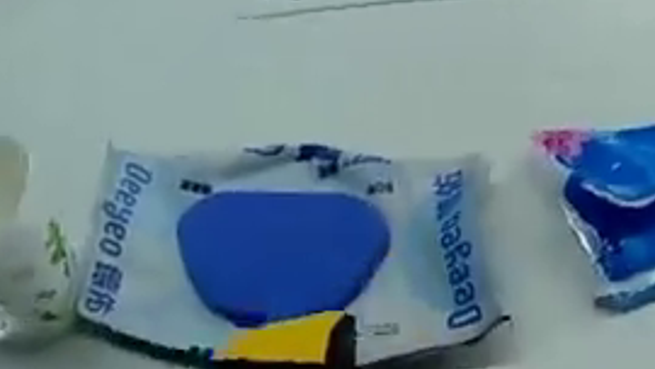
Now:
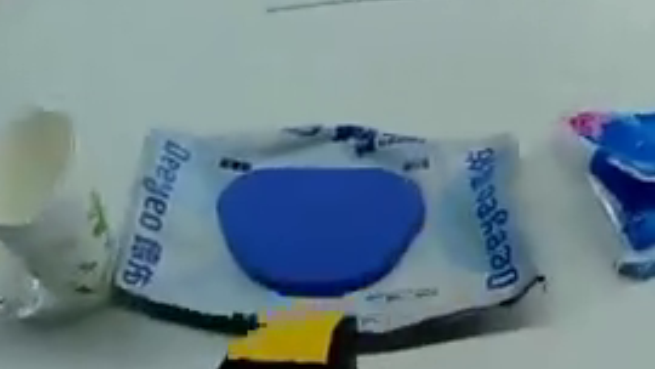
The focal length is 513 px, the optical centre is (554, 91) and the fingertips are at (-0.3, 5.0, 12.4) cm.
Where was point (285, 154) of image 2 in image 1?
[246, 175]
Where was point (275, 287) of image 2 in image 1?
[233, 319]
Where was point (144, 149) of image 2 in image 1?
[104, 171]
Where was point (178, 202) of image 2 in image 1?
[138, 227]
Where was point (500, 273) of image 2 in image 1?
[463, 310]
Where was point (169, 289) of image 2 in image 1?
[129, 319]
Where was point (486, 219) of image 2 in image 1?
[450, 250]
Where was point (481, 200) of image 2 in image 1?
[445, 229]
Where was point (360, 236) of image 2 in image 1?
[321, 265]
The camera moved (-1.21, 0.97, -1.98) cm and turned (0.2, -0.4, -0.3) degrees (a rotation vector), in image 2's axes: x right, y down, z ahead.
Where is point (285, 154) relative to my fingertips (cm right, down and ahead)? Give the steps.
Same point in image 1: (246, 175)
Lens distortion: too large to triangulate
Depth by eye ≈ 25.7 cm
Right of the camera ≈ -15.0 cm
Down from the camera ≈ 3.5 cm
Offset = (right, down, depth) - fingertips = (-15.0, 3.5, 25.7) - (-0.3, 5.0, 12.4) = (-14.7, -1.5, 13.3) cm
Between the fingers? no
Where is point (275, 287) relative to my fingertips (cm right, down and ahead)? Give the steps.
Same point in image 1: (233, 319)
Lens distortion: too large to triangulate
Depth by eye ≈ 19.4 cm
Right of the camera ≈ -12.6 cm
Down from the camera ≈ 8.8 cm
Offset = (right, down, depth) - fingertips = (-12.6, 8.8, 19.4) - (-0.3, 5.0, 12.4) = (-12.3, 3.8, 7.0) cm
Between the fingers? no
